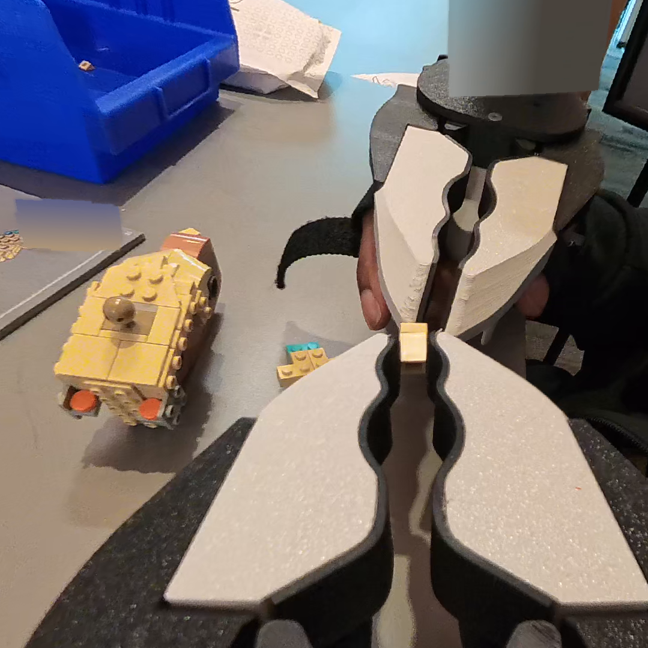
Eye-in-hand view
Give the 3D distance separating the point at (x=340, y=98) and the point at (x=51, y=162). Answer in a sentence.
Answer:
The point at (x=340, y=98) and the point at (x=51, y=162) are 11.7 in apart.
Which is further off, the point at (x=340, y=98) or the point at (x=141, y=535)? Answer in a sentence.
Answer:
Given the point at (x=340, y=98) and the point at (x=141, y=535), the farther one from the lens is the point at (x=340, y=98).
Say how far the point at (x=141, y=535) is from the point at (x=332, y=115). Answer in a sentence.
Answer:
The point at (x=332, y=115) lies at a distance from the point at (x=141, y=535) of about 19.5 in.
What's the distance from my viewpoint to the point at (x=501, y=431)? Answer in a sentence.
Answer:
The point at (x=501, y=431) appears at a camera distance of 3.3 in.
